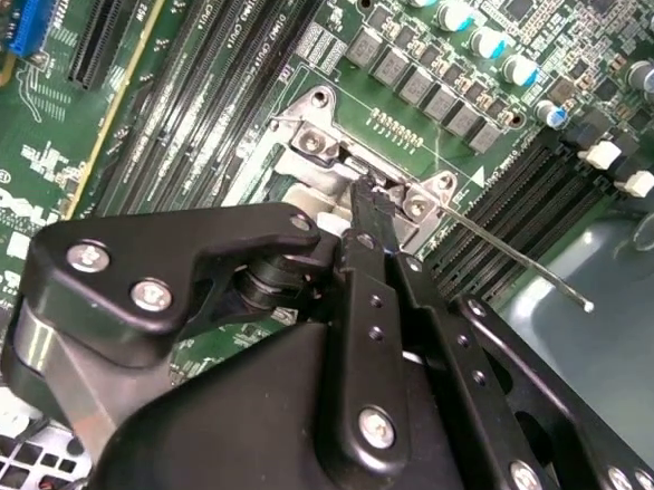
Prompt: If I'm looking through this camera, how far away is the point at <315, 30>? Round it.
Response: 5 inches

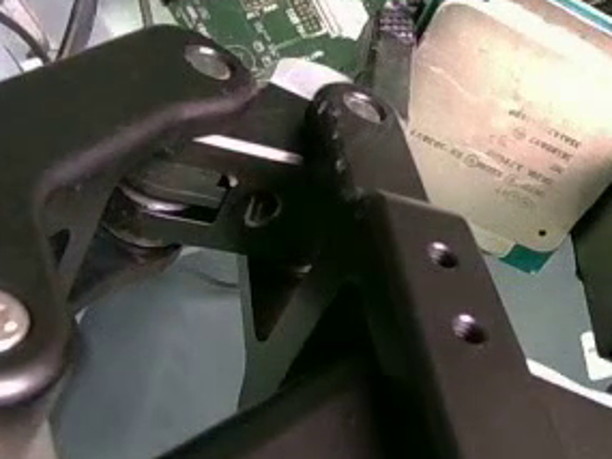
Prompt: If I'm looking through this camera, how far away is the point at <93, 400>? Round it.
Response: 12 inches

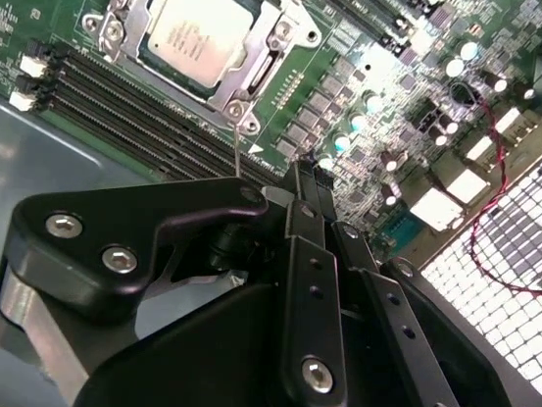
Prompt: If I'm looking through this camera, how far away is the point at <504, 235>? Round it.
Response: 7 inches

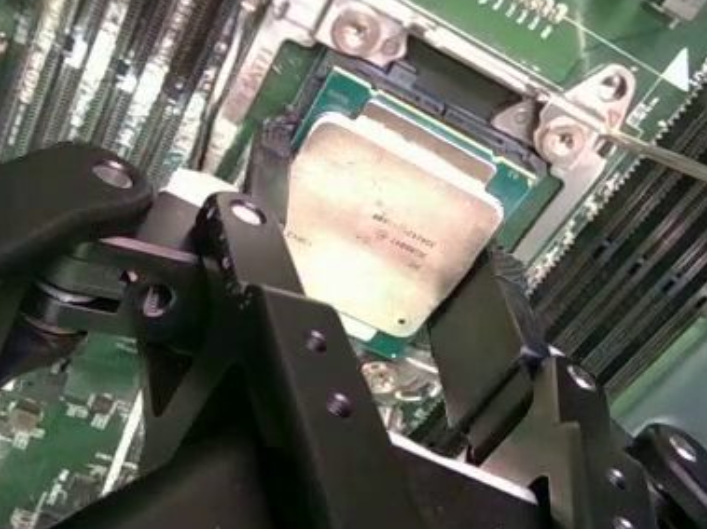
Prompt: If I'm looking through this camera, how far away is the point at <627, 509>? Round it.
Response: 4 inches

